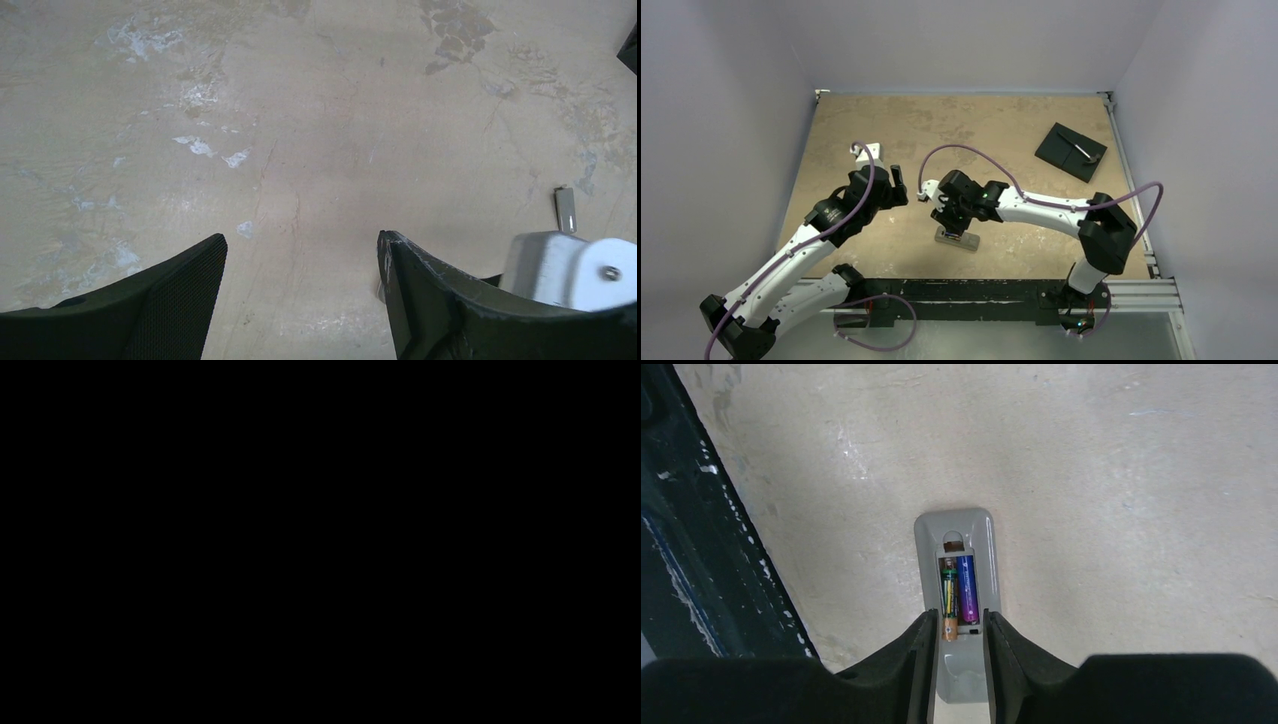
1. How far forward must the end effector still travel before its fingertips draw level with the remote control at pixel (955, 525)?
(A) 1.5in (B) 6.1in (C) 2.4in (D) 3.8in
(C) 2.4in
